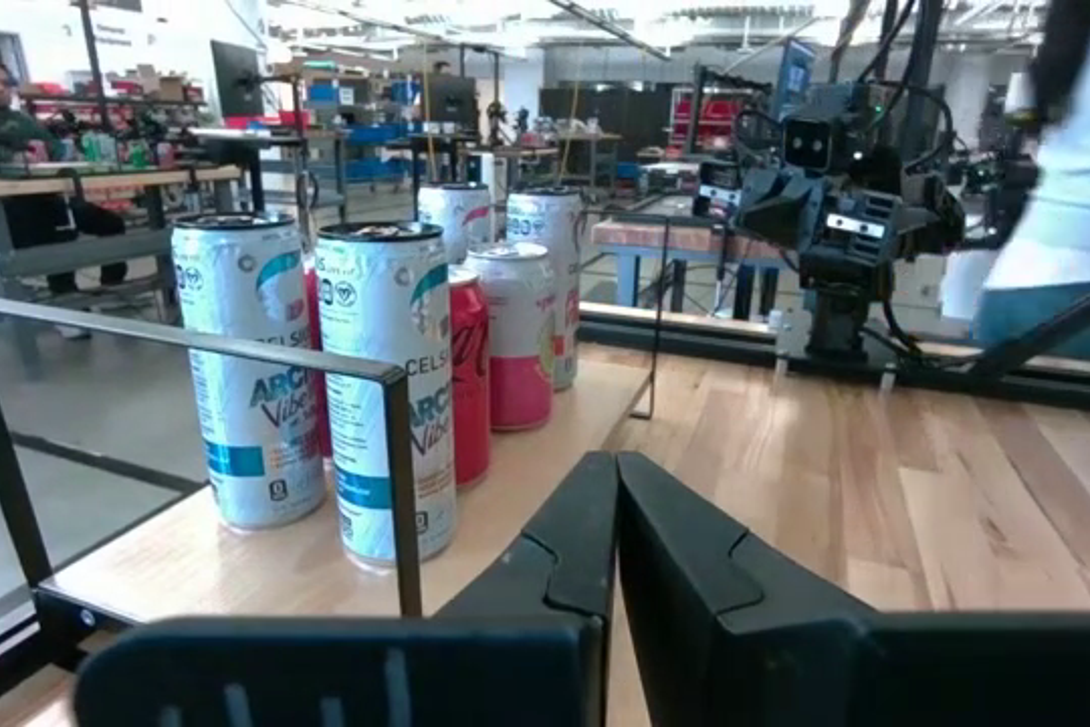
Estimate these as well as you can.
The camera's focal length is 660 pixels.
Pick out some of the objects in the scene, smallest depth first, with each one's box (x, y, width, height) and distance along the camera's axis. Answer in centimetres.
white Celsius can: [315, 222, 141, 343], 26.4 cm
white Celsius can: [172, 214, 153, 315], 29.1 cm
red soda can: [448, 265, 42, 226], 34.9 cm
pink and white can: [464, 242, 91, 188], 41.7 cm
white Celsius can: [507, 188, 76, 202], 47.6 cm
white Celsius can: [418, 182, 72, 81], 50.2 cm
blue storage bin: [347, 125, 59, 20], 455.2 cm
blue storage bin: [347, 158, 59, 24], 476.7 cm

